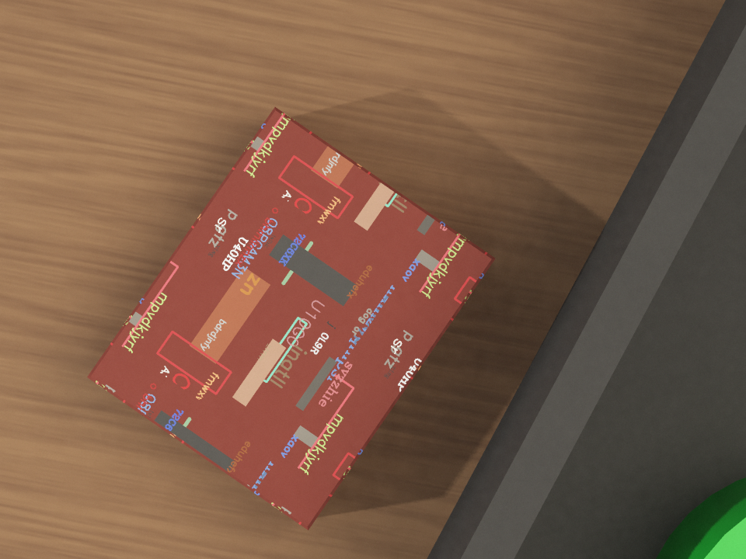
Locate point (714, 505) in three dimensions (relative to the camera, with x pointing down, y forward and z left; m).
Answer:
(0.064, 0.457, -0.096)

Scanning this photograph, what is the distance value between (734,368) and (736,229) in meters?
0.040

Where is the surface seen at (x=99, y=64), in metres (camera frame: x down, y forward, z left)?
(-0.063, 0.477, 0.080)

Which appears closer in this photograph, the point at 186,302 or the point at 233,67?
the point at 186,302

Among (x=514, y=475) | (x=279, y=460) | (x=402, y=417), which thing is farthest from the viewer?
(x=402, y=417)

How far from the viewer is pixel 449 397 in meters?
0.474

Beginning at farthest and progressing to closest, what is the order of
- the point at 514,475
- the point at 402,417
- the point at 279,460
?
the point at 402,417 → the point at 279,460 → the point at 514,475

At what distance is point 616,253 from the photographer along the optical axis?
0.414 m

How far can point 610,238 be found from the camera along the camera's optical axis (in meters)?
0.444

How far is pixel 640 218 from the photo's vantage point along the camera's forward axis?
1.324 ft

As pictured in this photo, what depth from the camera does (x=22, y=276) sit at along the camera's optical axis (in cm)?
47.5

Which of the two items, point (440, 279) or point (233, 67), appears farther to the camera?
point (233, 67)

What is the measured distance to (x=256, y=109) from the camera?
1.562 ft

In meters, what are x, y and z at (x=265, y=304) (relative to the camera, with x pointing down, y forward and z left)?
(0.007, 0.446, 0.030)

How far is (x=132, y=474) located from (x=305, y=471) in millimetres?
59

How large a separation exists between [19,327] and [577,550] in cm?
17.5

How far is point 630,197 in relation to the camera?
0.449 meters

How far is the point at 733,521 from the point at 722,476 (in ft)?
0.143

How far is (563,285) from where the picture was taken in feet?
1.558

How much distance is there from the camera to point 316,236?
446mm

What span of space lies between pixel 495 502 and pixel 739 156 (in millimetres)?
140

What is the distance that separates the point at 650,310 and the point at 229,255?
0.124 meters
